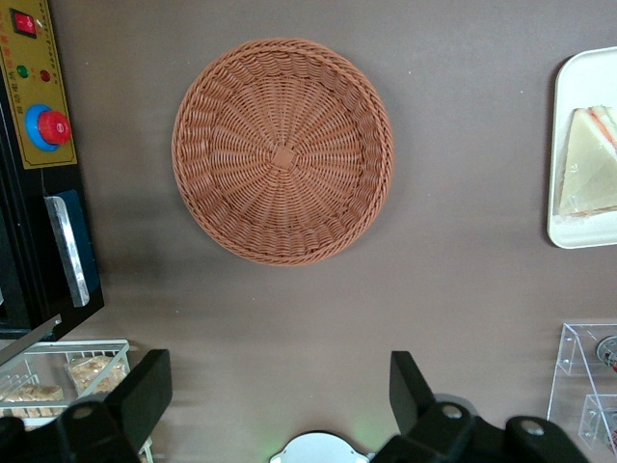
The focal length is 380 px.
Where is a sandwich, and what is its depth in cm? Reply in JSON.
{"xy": [590, 174], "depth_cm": 47.9}
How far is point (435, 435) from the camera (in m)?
0.094
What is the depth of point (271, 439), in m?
0.704
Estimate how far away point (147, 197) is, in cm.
57.3
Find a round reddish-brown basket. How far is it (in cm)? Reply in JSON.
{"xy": [283, 147], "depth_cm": 52.3}
